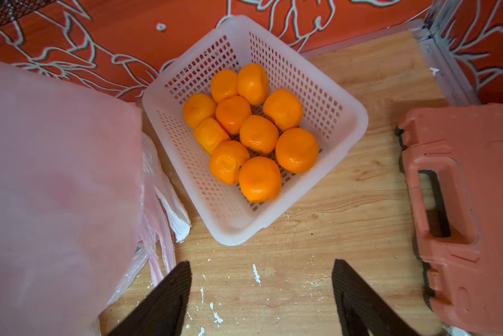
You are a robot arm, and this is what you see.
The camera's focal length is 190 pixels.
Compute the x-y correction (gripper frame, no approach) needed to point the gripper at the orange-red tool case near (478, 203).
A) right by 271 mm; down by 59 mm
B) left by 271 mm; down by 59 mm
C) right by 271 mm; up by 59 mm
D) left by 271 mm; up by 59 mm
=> A
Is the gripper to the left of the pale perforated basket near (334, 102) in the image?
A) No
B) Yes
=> B
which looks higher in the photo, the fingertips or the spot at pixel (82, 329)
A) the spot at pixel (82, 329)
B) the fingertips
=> B
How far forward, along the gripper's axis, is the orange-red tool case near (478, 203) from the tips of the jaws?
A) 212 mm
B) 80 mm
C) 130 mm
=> C
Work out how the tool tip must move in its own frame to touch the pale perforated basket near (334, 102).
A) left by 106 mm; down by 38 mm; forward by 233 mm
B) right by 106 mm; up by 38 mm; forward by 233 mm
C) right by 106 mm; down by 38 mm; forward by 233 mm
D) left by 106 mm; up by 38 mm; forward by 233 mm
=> B
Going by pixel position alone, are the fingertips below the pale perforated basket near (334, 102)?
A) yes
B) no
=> A
